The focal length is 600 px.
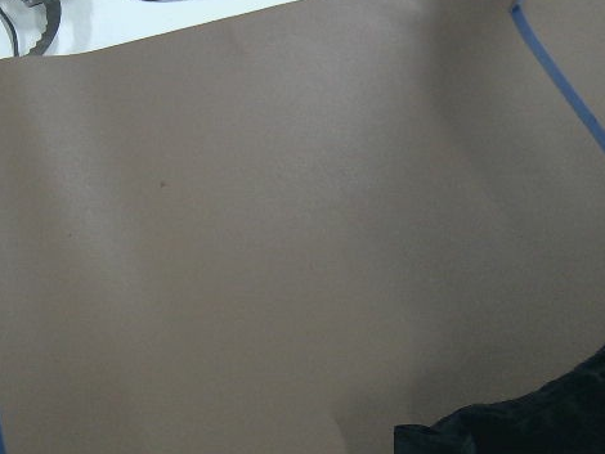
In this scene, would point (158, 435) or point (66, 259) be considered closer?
point (158, 435)

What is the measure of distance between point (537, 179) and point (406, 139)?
8.4 cm

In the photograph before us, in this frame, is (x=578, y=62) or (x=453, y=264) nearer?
(x=453, y=264)

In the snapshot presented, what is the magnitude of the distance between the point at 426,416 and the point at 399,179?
0.469ft

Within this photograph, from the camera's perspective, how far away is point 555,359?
32.9 cm

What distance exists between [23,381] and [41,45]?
328 millimetres

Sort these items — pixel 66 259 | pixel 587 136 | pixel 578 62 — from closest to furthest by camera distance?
pixel 66 259 < pixel 587 136 < pixel 578 62

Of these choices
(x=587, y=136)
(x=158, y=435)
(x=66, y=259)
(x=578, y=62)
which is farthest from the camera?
(x=578, y=62)

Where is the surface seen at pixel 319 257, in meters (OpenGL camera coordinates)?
(0.010, -0.018, -0.344)

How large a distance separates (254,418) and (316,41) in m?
0.260

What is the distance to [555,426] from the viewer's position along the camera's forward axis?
1.013 ft

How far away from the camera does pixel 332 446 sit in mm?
296

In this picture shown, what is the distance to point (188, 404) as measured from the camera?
0.980 feet

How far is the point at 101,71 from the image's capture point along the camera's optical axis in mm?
394

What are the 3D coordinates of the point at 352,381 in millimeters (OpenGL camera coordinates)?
(26, -81, -312)

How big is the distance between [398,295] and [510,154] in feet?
0.415

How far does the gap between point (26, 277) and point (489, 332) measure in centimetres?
25.7

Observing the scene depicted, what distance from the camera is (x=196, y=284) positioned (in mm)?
330

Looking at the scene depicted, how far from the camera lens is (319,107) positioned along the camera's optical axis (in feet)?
1.299

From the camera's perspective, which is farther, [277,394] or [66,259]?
[66,259]

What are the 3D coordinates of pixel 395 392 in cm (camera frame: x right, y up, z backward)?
(4.9, -8.7, -31.2)

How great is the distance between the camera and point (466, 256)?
13.92 inches

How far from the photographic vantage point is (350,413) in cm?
30.5
